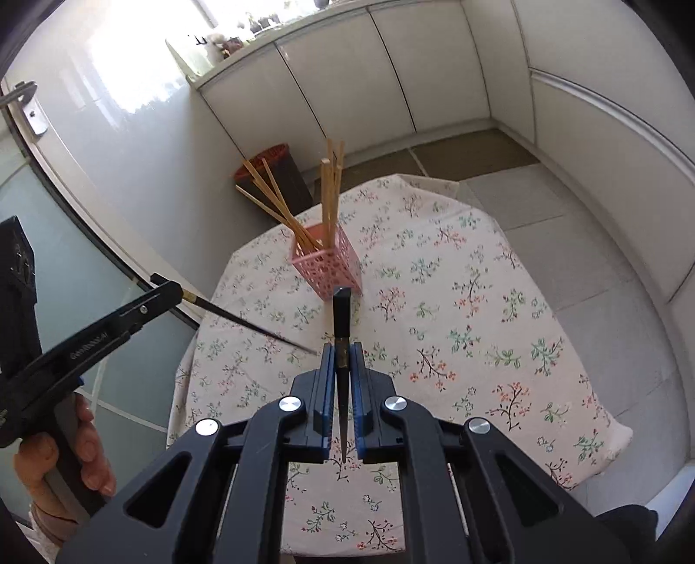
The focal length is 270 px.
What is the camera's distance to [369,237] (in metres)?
0.48

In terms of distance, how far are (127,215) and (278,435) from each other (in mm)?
732

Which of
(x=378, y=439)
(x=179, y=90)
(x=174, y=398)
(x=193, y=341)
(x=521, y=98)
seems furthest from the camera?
(x=179, y=90)

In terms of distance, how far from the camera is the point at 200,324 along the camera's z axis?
0.55m

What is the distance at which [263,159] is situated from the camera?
3.544 ft

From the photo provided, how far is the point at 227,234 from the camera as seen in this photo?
917 millimetres

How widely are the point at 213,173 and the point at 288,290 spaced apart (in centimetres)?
72.8

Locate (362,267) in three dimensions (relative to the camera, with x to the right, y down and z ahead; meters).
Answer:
(0.033, -0.033, 0.447)

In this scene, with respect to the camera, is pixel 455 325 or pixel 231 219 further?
pixel 231 219

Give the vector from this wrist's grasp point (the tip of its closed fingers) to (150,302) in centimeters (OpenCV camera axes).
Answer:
(-13.0, -2.6, 1.6)

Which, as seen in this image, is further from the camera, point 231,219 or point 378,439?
point 231,219

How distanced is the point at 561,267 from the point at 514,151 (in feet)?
2.09

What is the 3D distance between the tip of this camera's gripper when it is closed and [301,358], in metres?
0.27

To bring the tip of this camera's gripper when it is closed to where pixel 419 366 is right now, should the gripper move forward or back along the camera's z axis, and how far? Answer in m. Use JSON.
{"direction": "forward", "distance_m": 0.178}

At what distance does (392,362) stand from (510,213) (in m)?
0.68

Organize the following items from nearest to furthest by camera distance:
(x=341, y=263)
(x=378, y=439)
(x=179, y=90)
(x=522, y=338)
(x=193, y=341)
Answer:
(x=378, y=439) < (x=522, y=338) < (x=341, y=263) < (x=193, y=341) < (x=179, y=90)

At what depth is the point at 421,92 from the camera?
35.46 inches

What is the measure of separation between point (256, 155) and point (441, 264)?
1.04 metres

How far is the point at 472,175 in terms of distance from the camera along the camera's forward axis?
2.849ft

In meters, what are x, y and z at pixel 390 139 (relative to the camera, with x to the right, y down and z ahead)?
(0.223, -0.690, 1.101)

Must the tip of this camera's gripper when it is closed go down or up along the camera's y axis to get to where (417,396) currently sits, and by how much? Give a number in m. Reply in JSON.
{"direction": "down", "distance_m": 0.092}

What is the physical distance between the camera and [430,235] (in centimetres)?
42.7

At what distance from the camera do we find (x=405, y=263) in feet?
1.35

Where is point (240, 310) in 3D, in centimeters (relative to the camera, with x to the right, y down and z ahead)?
(-20.5, 4.8, 50.7)

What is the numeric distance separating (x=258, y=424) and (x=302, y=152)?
128.2cm

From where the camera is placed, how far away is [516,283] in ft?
1.02

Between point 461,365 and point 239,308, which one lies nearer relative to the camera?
point 461,365
